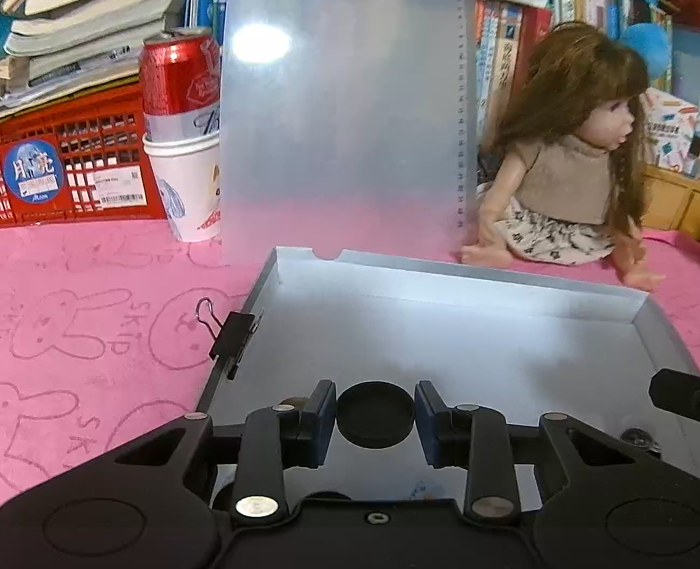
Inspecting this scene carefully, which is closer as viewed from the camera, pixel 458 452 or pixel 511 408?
pixel 458 452

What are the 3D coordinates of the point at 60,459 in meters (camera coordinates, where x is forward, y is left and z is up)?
(0.166, 0.165, -0.096)

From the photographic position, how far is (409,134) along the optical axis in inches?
13.15

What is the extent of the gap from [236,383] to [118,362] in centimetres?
9.0

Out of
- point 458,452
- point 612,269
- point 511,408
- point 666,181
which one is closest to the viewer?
point 458,452

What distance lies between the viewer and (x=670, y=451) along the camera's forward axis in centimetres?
17.9

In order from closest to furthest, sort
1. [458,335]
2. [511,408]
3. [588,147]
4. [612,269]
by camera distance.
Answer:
[511,408], [458,335], [588,147], [612,269]

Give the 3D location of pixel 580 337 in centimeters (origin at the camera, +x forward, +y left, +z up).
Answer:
(25.9, -16.9, -3.9)

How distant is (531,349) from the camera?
25.0 cm

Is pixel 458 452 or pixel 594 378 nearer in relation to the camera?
pixel 458 452

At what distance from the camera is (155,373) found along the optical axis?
0.224 m

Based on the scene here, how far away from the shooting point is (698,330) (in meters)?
0.278

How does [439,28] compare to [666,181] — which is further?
[666,181]

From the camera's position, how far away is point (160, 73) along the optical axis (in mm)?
241

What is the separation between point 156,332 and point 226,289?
0.214ft

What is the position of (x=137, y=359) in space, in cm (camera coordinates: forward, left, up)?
(23.2, 13.8, -4.8)

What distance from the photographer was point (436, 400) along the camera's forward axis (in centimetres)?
11.7

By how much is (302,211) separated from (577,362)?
248 millimetres

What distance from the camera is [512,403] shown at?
21.6 centimetres

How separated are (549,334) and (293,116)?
267 millimetres

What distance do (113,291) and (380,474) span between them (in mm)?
245

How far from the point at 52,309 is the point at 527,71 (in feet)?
1.476

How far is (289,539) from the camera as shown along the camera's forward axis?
0.052 metres
